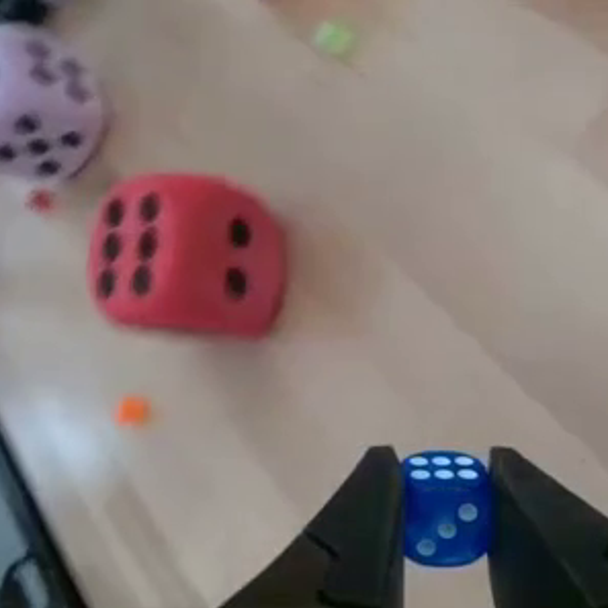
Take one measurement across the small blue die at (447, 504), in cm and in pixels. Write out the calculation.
Actual size ≈ 1.7 cm
Edge pixels: (445, 450), (450, 565)
Apparent size = √((450 - 445)² + (565 - 450)²) = 115 px
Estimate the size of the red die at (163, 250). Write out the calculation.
Actual size ≈ 10.6 cm
Edge pixels: (90, 244), (286, 261)
Apparent size = √((286 - 90)² + (261 - 244)²) = 197 px
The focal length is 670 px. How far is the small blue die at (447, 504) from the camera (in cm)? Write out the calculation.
Depth = focal length × actual size / apparent size = 670 × 1.7 / 115 = 9.9 cm
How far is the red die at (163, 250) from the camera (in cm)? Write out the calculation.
Depth = focal length × actual size / apparent size = 670 × 10.6 / 197 = 36.1 cm
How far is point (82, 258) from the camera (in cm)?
50.8
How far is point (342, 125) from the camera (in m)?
0.38
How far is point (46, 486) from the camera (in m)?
0.51
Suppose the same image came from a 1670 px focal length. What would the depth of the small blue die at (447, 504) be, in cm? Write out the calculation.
Depth = focal length × actual size / apparent size = 1670 × 1.7 / 115 = 24.7 cm
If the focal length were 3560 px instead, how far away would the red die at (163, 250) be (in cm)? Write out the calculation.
Depth = focal length × actual size / apparent size = 3560 × 10.6 / 197 = 191.6 cm
